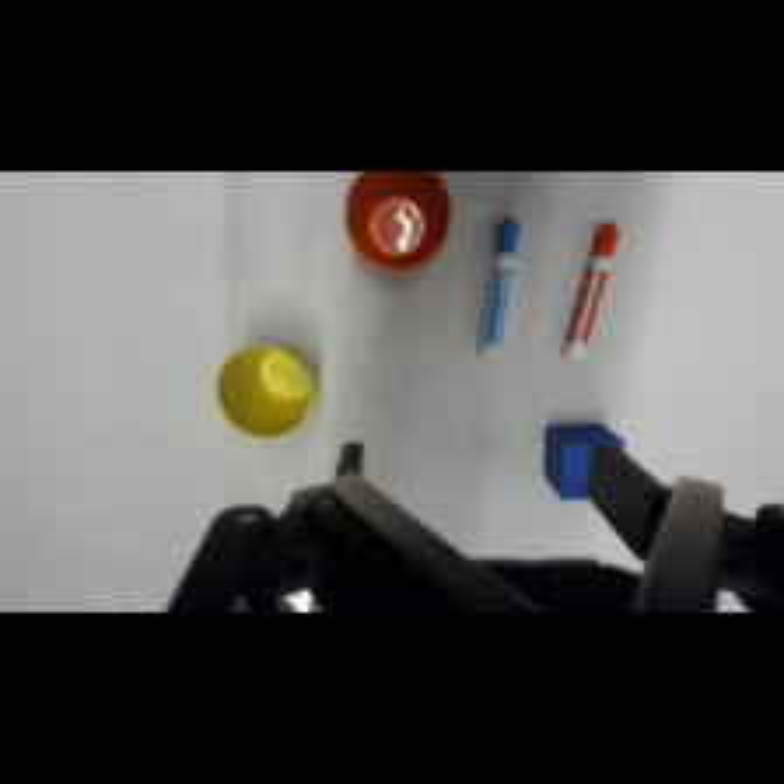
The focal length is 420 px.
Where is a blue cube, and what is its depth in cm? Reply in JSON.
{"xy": [568, 449], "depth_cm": 38.2}
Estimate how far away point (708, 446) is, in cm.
43.6
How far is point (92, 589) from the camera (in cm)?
48.6
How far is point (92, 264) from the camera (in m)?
0.40
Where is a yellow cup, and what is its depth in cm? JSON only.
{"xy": [264, 390], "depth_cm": 41.8}
